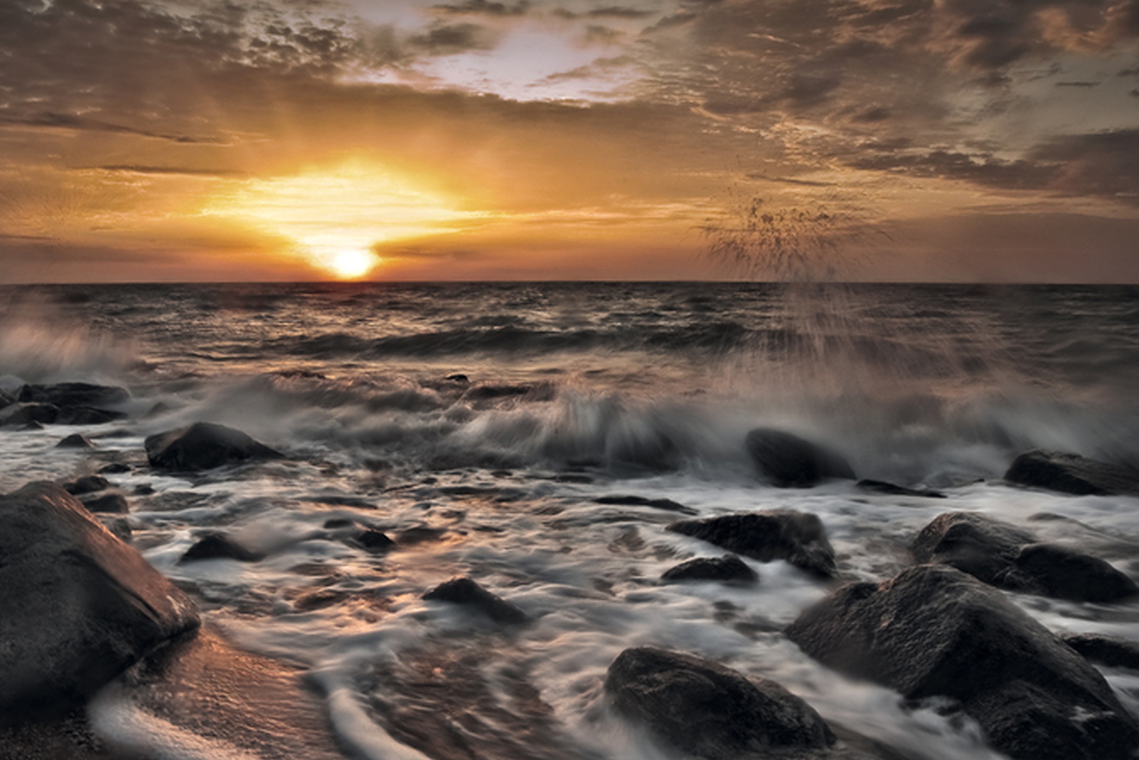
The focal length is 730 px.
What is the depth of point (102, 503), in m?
5.84
